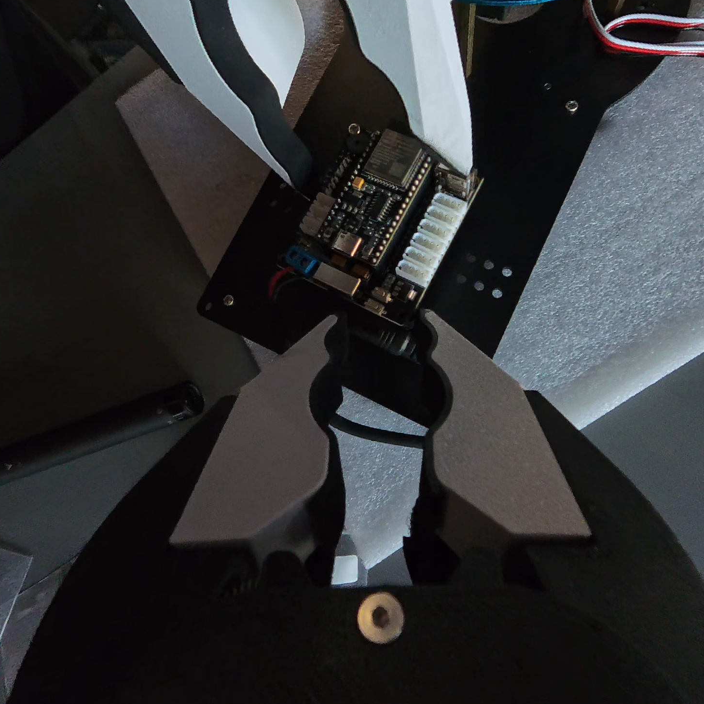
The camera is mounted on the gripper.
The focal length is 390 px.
farther from lens, the surface at (x=145, y=126) or the white foam sheet at pixel (x=676, y=210): The surface at (x=145, y=126)
additional distance the surface at (x=253, y=162) beyond the surface at (x=559, y=136): 4.4 cm
depth reading for the surface at (x=291, y=369): 10.4 cm
the black barrel plug at pixel (x=385, y=343) distance from viewpoint: 15.0 cm
the surface at (x=659, y=17) z-depth: 15.3 cm
